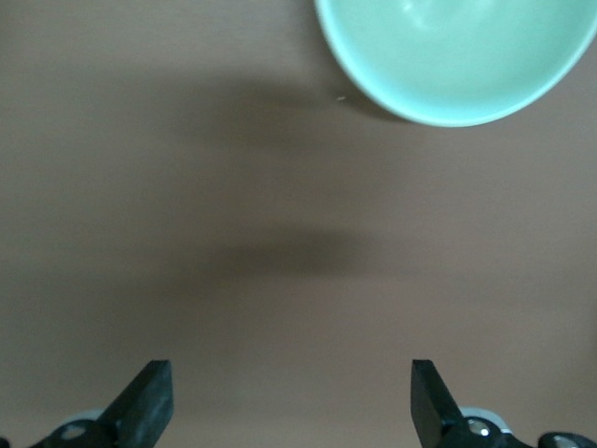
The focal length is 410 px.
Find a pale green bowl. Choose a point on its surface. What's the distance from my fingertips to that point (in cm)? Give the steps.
Where the fingertips would meet: at (292, 369), depth ≈ 16.4 cm
Pale green bowl: at (451, 42), depth ≈ 21.4 cm
Forward = object depth − fingertip depth = 21.4 − 16.4 = 5.0 cm
Right of the fingertips ≈ 8.1 cm
Down from the fingertips ≈ -15.4 cm
Total distance = √(forward² + right² + down²) = √(5.0² + 8.1² + (-15.4)²) = 18.1 cm
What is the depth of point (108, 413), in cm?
11.5
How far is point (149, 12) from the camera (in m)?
0.213
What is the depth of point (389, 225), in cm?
27.1
